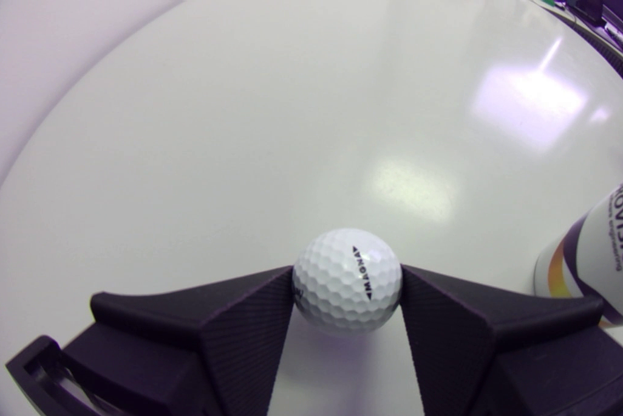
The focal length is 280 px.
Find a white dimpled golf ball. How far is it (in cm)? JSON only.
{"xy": [347, 280], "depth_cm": 10.8}
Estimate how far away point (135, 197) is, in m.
0.151
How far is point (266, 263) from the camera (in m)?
0.140
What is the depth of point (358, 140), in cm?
18.3
